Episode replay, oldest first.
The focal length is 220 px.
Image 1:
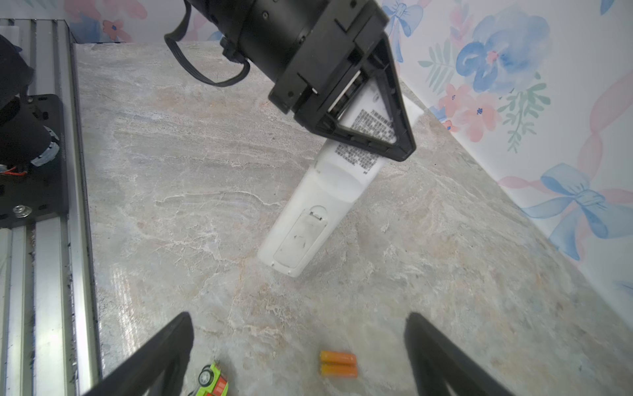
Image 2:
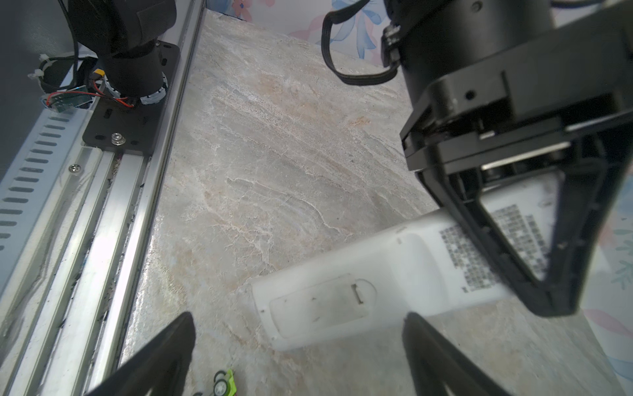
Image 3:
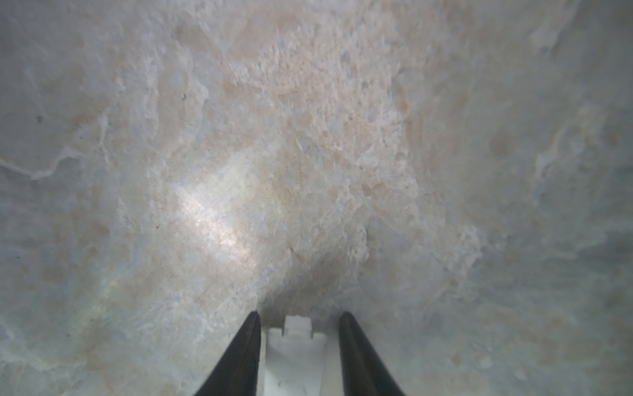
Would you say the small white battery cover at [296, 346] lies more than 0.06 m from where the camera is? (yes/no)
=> Yes.
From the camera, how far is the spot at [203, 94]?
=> Approximately 0.081 m.
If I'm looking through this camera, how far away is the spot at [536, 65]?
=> Approximately 0.072 m.
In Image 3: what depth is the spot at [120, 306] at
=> Approximately 0.104 m.
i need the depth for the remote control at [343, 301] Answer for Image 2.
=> Approximately 0.128 m.
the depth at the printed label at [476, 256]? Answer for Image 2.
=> Approximately 0.108 m.
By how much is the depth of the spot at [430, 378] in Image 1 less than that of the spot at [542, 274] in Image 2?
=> 0.021 m.
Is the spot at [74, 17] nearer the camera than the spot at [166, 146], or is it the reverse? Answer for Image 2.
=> The spot at [74, 17].
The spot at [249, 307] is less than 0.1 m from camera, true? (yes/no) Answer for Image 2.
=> No.
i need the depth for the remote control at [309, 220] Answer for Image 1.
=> Approximately 0.192 m.
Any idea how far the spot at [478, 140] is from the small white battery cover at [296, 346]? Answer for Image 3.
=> Approximately 0.099 m.
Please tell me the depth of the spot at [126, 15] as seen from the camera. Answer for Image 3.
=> Approximately 0.077 m.
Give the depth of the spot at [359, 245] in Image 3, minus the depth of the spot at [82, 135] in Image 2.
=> -0.170 m.
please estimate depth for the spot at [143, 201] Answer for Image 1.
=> Approximately 0.297 m.
